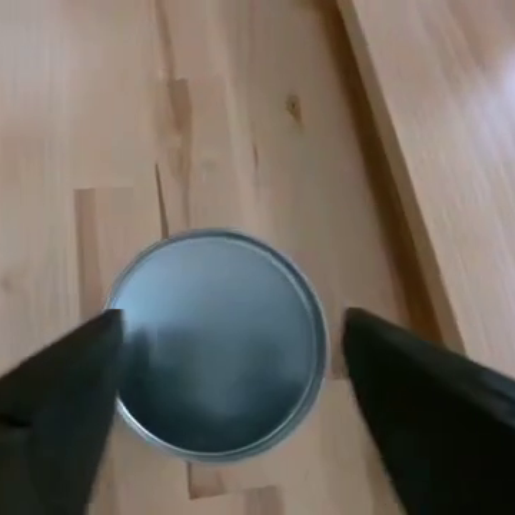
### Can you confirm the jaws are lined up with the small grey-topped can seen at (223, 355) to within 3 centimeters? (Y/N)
Y

